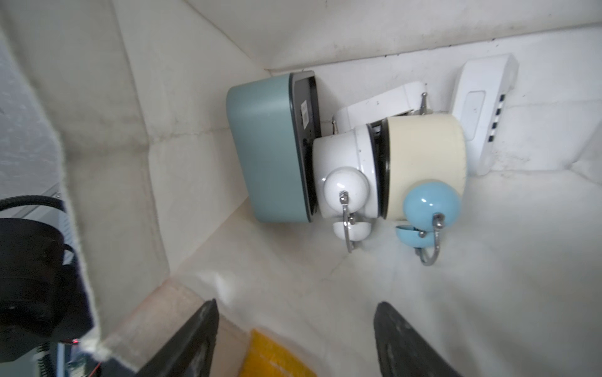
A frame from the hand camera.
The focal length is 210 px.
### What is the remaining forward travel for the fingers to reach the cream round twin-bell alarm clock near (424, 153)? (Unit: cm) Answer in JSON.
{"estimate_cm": 8.0}

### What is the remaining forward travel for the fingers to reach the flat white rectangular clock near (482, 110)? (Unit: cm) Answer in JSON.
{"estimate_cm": 12.0}

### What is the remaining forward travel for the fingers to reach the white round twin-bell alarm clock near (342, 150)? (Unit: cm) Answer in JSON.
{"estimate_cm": 10.8}

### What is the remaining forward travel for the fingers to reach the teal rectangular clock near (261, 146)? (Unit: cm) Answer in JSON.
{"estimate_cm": 7.0}

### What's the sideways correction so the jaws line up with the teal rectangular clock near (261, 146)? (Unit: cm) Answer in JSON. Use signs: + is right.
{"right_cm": -2.2}

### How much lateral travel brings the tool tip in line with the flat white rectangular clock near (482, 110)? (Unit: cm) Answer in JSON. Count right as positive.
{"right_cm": 15.3}

